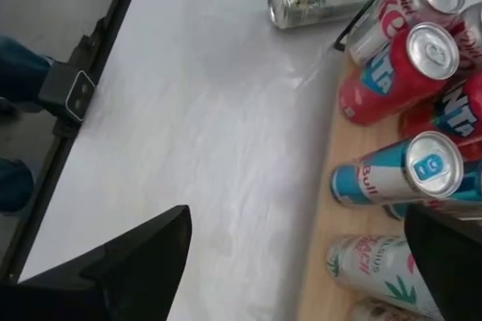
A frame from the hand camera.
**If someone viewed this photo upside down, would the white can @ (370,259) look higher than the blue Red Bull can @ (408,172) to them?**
yes

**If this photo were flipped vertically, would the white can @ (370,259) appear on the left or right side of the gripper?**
right

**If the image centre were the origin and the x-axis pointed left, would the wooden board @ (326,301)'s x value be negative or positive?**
negative

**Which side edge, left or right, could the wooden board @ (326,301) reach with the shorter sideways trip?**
right

